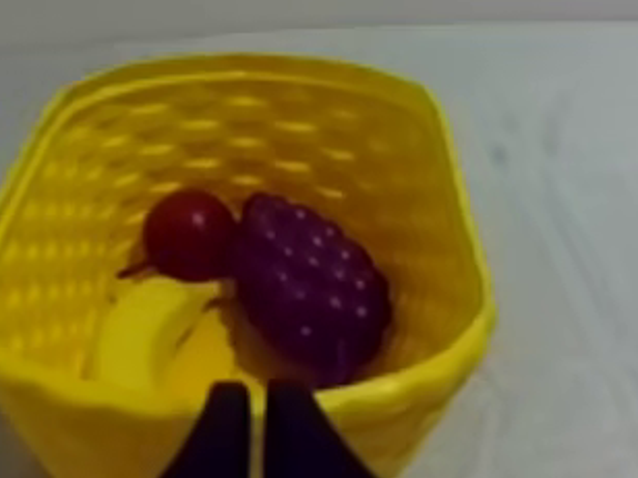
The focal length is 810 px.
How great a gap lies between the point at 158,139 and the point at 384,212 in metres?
0.120

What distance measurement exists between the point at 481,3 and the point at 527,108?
6.01 inches

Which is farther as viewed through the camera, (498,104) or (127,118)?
(498,104)

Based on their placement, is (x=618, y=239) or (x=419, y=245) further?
(x=618, y=239)

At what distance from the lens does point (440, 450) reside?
342 millimetres

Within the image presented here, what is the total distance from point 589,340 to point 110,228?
9.69 inches

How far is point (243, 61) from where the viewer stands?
39.5 centimetres

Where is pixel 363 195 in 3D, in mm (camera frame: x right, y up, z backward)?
(22, 22, -403)

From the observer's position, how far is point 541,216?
1.509 feet

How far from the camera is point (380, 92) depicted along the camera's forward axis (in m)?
0.378

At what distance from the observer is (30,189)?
32.6cm

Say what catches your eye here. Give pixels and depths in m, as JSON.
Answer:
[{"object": "basket", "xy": [63, 220], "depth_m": 0.357}]

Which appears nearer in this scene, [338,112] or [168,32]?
[338,112]

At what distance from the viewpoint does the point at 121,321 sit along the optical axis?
1.196ft

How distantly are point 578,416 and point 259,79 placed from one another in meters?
0.224

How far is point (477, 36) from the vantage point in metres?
0.646

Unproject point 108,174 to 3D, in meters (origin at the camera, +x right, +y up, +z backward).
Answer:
(-0.105, 0.032, -0.390)

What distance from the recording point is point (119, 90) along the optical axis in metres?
0.385
